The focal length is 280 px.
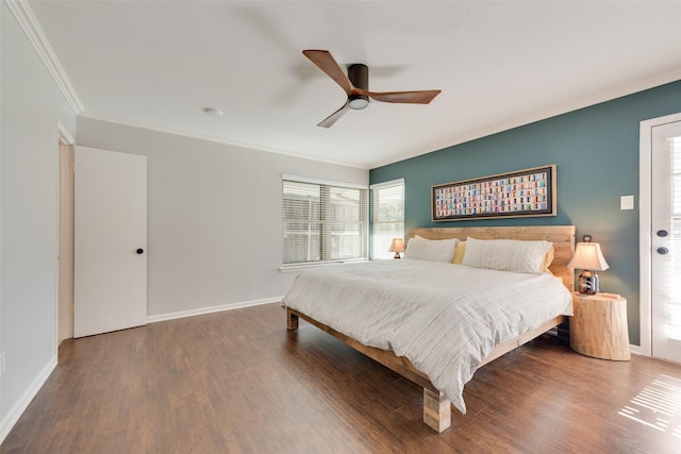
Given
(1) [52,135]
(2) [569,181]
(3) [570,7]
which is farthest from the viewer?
(2) [569,181]

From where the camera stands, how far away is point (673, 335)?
238 centimetres

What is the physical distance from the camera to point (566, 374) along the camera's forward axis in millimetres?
2178

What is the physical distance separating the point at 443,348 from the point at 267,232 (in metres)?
3.34

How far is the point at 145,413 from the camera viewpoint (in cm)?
172

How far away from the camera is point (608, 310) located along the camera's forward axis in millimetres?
2418

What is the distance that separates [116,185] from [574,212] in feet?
16.3

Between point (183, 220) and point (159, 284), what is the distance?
2.78 feet

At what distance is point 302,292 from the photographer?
2920mm

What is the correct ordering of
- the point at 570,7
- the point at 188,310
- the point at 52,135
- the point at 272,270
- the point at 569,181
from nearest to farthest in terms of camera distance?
the point at 570,7
the point at 52,135
the point at 569,181
the point at 188,310
the point at 272,270

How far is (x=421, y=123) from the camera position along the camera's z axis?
346 centimetres

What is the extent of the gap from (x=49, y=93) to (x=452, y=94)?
11.1ft

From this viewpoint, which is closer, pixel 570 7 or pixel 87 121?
pixel 570 7

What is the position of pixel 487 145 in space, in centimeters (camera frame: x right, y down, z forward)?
(194, -108, 372)

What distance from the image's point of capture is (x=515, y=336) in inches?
75.4

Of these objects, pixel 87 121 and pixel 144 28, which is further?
pixel 87 121

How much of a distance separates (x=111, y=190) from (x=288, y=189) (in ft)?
7.50

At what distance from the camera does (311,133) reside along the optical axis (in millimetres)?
3754

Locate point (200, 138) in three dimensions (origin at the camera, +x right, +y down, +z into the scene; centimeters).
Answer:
(-189, -120, 382)

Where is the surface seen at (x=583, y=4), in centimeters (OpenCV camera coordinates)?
(142, -129, 164)

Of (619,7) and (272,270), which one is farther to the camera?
(272,270)

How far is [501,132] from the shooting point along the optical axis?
356 cm

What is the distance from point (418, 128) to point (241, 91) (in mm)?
2157
